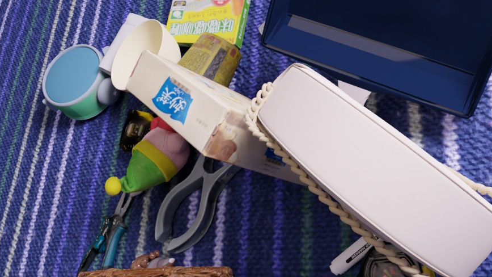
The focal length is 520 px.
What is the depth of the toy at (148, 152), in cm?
72.4
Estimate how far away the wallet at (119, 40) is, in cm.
86.8
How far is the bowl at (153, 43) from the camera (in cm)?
79.7
